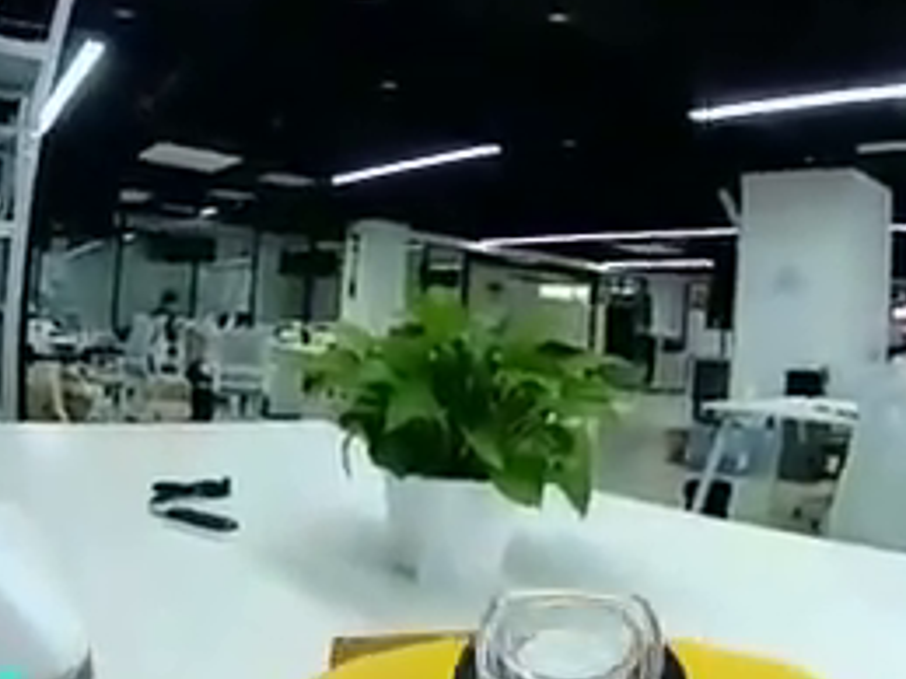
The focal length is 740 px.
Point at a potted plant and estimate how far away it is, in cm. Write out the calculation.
Position in the image: (470, 414)
Opposite edges: (384, 467), (601, 361)
Size in pixels = √((601 − 384)² + (467 − 361)²) = 242 px
Actual size ≈ 27.2 cm
Depth = focal length × actual size ÷ size in pixels = 740 × 27.2 ÷ 242 = 83.2 cm
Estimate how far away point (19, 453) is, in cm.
110.9
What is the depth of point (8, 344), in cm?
181.8
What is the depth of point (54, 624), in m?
0.190
